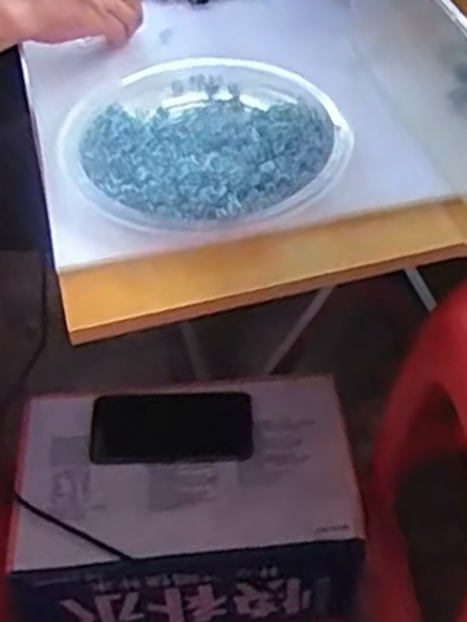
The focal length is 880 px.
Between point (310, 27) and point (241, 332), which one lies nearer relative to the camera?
point (310, 27)

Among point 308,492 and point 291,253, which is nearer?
point 291,253

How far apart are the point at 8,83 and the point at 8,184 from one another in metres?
0.11

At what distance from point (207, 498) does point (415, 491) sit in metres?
0.26

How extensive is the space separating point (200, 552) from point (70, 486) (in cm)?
15.1

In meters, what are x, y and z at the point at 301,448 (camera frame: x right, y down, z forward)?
(0.069, 0.139, 0.905)

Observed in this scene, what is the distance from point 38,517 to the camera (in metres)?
0.84

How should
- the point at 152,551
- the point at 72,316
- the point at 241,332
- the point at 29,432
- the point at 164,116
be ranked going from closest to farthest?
the point at 72,316, the point at 164,116, the point at 152,551, the point at 29,432, the point at 241,332

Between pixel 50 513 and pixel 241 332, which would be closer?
pixel 50 513

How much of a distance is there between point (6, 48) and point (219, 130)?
20.8cm

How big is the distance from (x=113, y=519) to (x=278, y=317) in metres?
0.43

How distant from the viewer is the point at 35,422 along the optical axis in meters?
0.91

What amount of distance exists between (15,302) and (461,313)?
724 millimetres

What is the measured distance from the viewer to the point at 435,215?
26.80 inches

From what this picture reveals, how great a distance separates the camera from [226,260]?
26.02 inches

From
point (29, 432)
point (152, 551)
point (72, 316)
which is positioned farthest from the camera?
point (29, 432)

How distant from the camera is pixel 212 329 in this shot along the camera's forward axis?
1.21 metres

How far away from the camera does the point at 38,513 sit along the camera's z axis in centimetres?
84.8

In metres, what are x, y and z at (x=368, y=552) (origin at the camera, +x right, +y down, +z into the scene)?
(0.126, 0.225, 0.836)

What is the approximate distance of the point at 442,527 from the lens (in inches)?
39.28

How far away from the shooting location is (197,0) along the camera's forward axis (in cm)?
88.3

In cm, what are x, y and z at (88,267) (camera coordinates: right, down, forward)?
(-10.7, -3.2, 65.1)

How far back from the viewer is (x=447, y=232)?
0.67m
